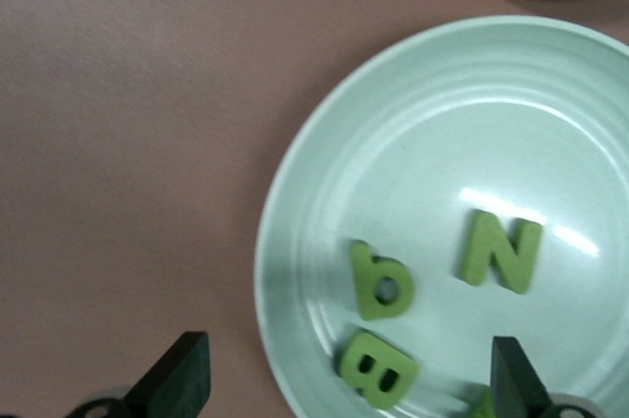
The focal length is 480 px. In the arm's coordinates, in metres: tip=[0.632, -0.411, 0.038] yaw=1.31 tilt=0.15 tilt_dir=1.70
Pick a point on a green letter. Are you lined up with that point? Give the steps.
Green letter: at (373, 366)
Going straight down, the gripper lands at: (344, 324)
Error right in the image ≈ 0.010 m
Error up in the image ≈ -0.016 m
Image right, in the arm's axes = (cos(yaw), sin(yaw)) = (cos(1.31), sin(1.31)) = (0.258, 0.966)
Image up, in the arm's axes = (-sin(yaw), cos(yaw)) = (-0.966, 0.258)
Move = error right × image right + error up × image up = 0.010 × (0.258, 0.966) + (-0.016) × (-0.966, 0.258) = (0.018, 0.006) m
Target = tip + move = (0.632, -0.411) + (0.018, 0.006) = (0.650, -0.405) m
Distance to move = √(0.018² + 0.006²) = 0.019 m
Lined up (within 0.02 m)? 0.019 < 0.02, so yes
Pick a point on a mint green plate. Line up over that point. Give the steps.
Mint green plate: at (535, 119)
Going straight down, the gripper lands at: (344, 324)
Error right in the image ≈ 0.083 m
Error up in the image ≈ 0.084 m
Image right, in the arm's axes = (cos(yaw), sin(yaw)) = (cos(1.31), sin(1.31)) = (0.258, 0.966)
Image up, in the arm's axes = (-sin(yaw), cos(yaw)) = (-0.966, 0.258)
Move = error right × image right + error up × image up = 0.083 × (0.258, 0.966) + 0.084 × (-0.966, 0.258) = (-0.060, 0.102) m
Target = tip + move = (0.632, -0.411) + (-0.060, 0.102) = (0.572, -0.309) m
Distance to move = √((-0.060)² + 0.102²) = 0.118 m
Lined up before the move (within 0.02 m)? 0.118 ≥ 0.02, so no
